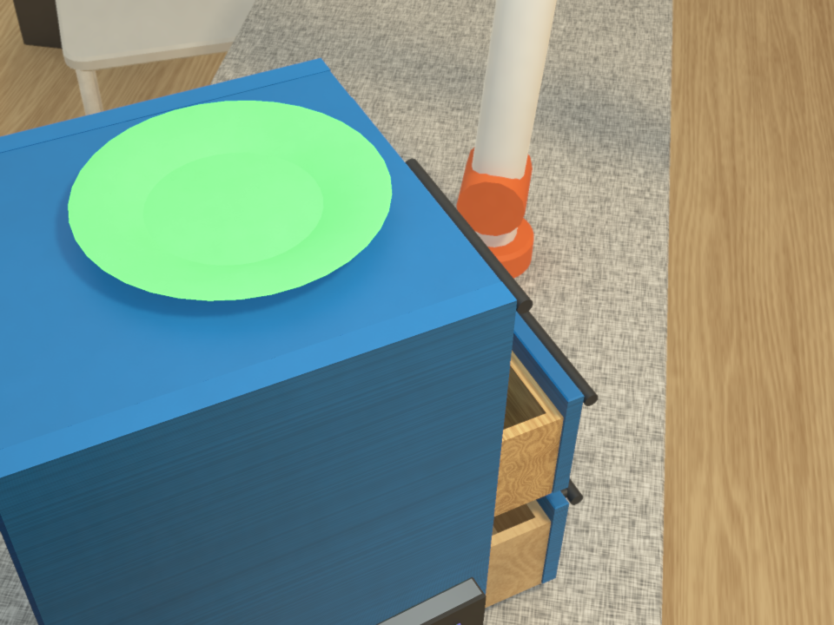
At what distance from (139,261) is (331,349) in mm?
114

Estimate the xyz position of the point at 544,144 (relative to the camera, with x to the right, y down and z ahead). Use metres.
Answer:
(0.146, -0.192, 1.310)

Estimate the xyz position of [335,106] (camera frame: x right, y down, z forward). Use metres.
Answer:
(-0.051, -0.129, 0.718)

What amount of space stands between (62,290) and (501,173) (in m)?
0.550

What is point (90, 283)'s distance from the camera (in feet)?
1.960

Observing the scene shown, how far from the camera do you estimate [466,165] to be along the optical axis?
3.633 feet

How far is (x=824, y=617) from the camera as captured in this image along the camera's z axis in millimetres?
1794

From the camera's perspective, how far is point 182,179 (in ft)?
2.151

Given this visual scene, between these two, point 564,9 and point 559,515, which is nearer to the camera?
point 559,515

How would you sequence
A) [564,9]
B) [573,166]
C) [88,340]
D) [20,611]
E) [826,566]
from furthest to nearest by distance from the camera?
[826,566] > [564,9] > [573,166] > [20,611] > [88,340]

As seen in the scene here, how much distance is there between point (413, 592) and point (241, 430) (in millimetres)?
233

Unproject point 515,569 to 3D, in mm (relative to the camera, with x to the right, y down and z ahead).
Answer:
(72, 188, 841)

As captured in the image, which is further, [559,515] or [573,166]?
[573,166]

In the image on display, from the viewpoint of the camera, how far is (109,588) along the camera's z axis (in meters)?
0.592

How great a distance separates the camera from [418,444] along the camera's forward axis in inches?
25.01

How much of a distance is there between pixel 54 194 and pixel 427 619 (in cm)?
40.5

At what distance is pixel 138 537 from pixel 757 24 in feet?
9.434

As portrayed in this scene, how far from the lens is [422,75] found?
1.410 meters

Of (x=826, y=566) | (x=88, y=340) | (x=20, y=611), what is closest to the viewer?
(x=88, y=340)

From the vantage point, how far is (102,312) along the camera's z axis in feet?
1.909

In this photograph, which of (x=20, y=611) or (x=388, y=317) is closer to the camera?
(x=388, y=317)

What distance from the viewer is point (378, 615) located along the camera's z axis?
29.08 inches

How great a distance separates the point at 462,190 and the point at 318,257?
0.495 meters
